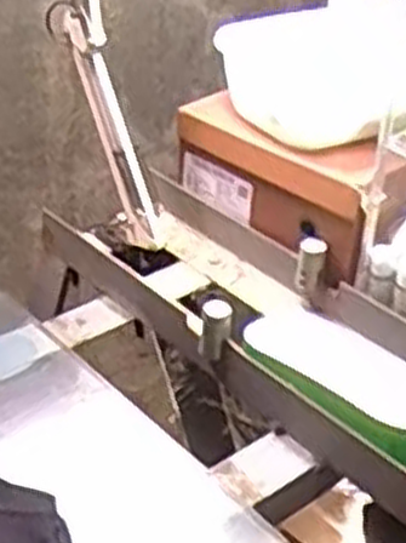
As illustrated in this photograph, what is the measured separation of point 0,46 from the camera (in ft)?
4.42

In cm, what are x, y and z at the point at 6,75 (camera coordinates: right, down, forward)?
(-28.6, -28.6, 137.6)

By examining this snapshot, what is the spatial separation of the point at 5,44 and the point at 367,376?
2.538 feet

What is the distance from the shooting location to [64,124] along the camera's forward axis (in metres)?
1.49

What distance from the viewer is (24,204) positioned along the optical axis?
147.8 cm

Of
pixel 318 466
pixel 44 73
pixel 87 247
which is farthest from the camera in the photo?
pixel 44 73

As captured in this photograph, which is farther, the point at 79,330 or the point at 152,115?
the point at 152,115

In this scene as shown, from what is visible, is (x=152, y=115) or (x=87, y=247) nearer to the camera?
(x=87, y=247)

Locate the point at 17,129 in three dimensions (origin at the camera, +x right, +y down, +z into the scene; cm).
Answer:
(-27.9, -21.5, 142.4)

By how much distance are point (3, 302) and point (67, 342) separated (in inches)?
3.29

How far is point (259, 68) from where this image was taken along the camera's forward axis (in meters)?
1.07

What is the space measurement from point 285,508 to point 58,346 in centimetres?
26.7

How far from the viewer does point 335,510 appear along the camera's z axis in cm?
174.5

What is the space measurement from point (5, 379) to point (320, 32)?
508 mm

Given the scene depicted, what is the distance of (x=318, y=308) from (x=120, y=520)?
33.9cm

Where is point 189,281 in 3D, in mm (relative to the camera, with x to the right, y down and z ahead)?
(-15, 11, 1056)

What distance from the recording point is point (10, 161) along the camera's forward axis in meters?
1.44

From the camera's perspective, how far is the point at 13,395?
86.4 cm

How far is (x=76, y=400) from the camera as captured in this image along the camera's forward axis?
86.6 centimetres

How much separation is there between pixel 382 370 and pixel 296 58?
1.240 feet

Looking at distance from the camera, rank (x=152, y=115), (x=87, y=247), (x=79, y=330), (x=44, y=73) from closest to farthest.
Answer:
(x=79, y=330) < (x=87, y=247) < (x=44, y=73) < (x=152, y=115)

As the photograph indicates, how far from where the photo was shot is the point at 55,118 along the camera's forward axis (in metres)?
1.47
